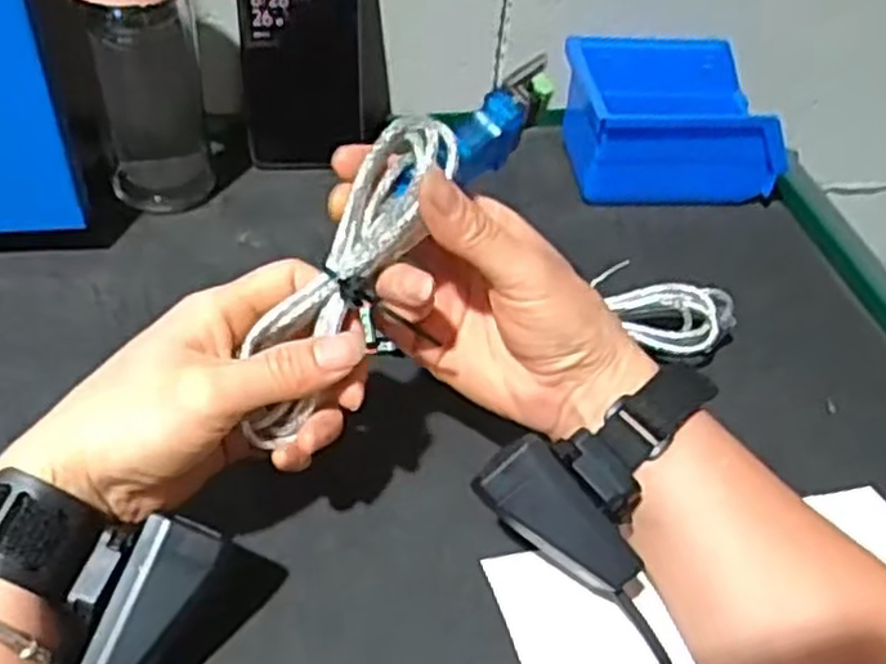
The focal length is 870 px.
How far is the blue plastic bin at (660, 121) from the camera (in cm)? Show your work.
Edges: (562, 125), (782, 127)
Actual span ~ 15.4 cm
Apparent span = sqrt((782 - 562)**2 + (127 - 125)**2) = 220 px
Depth = focal length * actual span / apparent span = 870 * 15.4 / 220 = 60.9 cm
